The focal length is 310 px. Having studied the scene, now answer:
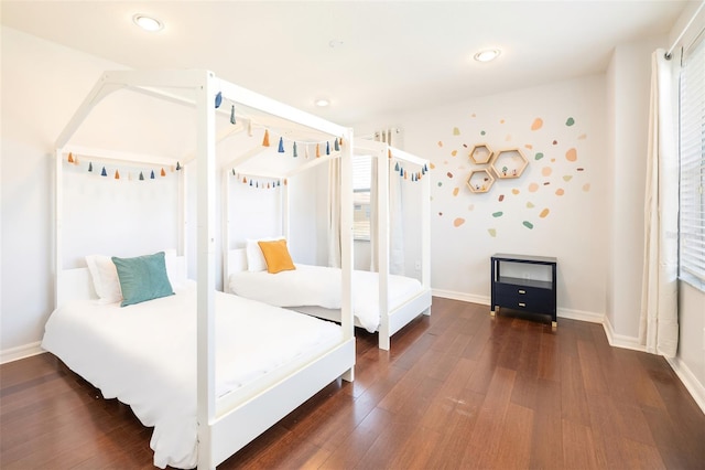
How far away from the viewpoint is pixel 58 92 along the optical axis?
2584mm

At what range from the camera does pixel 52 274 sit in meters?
2.57

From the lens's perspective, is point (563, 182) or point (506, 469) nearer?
point (506, 469)

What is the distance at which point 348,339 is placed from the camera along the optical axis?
2143 mm

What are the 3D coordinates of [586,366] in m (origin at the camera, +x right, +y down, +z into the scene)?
(1.76, 0.99, 2.35)

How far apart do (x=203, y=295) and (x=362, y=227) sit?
3659mm

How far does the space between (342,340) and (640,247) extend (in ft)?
8.50

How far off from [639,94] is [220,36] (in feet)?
11.3

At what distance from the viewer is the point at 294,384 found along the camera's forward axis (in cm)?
170

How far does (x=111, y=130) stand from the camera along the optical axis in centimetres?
286

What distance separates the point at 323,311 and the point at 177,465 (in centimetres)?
184

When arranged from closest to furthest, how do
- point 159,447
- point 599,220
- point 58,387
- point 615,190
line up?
point 159,447 → point 58,387 → point 615,190 → point 599,220

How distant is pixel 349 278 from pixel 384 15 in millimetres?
1878

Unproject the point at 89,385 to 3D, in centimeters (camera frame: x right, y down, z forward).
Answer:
(-176, 101, 208)

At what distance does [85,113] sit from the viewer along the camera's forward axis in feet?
6.53

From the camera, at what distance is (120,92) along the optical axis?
2.92 m

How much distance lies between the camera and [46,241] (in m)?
2.54

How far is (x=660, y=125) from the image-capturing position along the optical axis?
2266 millimetres

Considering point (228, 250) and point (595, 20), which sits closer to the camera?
point (595, 20)

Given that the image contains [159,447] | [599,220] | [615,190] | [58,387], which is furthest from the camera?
[599,220]

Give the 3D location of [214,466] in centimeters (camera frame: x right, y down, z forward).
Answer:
(-58, 97, 130)

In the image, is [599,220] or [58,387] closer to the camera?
[58,387]

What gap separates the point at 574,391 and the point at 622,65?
2673 millimetres
